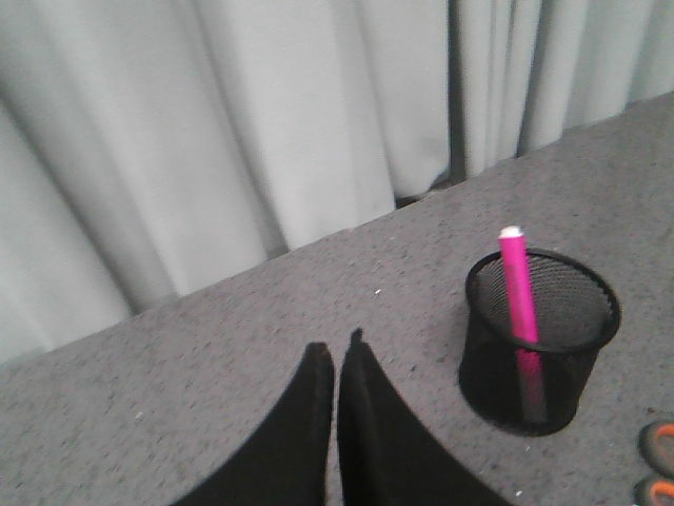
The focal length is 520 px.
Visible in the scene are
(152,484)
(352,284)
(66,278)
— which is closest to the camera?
(152,484)

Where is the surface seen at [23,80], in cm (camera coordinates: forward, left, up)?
(34.0, 20.3, 9.8)

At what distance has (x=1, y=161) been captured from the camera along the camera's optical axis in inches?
12.95

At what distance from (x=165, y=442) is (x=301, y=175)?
23.9cm

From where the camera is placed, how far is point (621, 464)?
0.332 meters

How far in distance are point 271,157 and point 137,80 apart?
0.132m

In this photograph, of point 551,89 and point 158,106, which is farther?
point 551,89

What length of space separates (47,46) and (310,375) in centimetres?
32.9

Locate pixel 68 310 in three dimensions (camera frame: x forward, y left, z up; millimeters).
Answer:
(414, 212, -62)

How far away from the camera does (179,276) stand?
1.498 ft

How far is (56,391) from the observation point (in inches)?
15.82

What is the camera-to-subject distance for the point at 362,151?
482mm

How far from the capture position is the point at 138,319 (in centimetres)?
45.3

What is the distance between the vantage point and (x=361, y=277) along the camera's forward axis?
0.475m

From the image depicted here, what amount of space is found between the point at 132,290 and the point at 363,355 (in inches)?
16.11

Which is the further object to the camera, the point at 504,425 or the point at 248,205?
the point at 248,205

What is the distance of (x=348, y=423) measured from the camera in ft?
0.298

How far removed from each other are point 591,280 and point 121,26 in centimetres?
33.0

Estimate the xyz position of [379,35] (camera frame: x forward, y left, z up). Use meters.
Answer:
(0.472, -0.038, 0.178)

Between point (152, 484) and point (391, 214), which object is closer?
point (152, 484)

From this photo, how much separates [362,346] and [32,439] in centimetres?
36.8

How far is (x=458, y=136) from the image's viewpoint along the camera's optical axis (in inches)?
24.06

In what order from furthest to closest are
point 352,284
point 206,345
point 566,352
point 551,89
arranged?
point 551,89 > point 352,284 > point 206,345 > point 566,352
